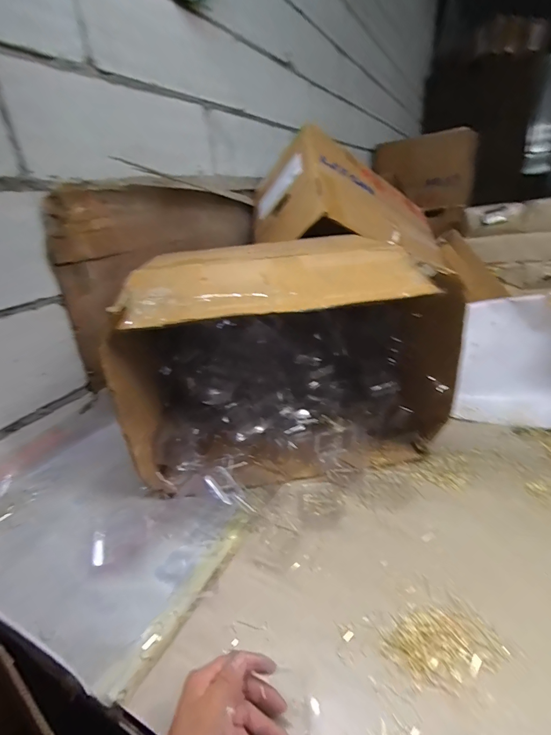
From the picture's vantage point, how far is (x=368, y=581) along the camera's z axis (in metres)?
0.493

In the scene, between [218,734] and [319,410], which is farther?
[319,410]

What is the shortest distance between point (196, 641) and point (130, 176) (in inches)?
35.49

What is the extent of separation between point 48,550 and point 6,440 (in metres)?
0.268

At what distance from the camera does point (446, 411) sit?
0.682 meters

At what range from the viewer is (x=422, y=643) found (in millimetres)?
414

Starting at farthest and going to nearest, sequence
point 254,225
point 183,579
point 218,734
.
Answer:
point 254,225 > point 183,579 > point 218,734

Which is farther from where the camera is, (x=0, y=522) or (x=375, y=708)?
(x=0, y=522)

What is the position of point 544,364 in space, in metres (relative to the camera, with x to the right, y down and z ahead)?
(0.619, -0.007, 0.844)

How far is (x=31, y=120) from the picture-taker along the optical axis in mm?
647

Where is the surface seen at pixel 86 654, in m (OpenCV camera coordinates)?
(-0.229, 0.346, 0.444)

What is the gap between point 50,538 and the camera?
0.606 metres

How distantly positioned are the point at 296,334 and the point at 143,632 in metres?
0.567

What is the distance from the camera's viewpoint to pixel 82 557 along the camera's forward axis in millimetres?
556

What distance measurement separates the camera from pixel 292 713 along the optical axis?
0.365m

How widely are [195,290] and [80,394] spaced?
0.439 meters

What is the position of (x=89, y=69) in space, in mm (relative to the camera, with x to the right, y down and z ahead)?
(-385, -619, 762)

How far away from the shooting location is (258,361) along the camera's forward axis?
0.816 metres

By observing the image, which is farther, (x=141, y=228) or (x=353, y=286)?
(x=141, y=228)

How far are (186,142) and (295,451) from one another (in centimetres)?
92.1

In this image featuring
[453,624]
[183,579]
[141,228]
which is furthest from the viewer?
[141,228]

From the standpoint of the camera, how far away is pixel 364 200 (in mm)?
1097

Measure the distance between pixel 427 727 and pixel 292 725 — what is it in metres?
0.129
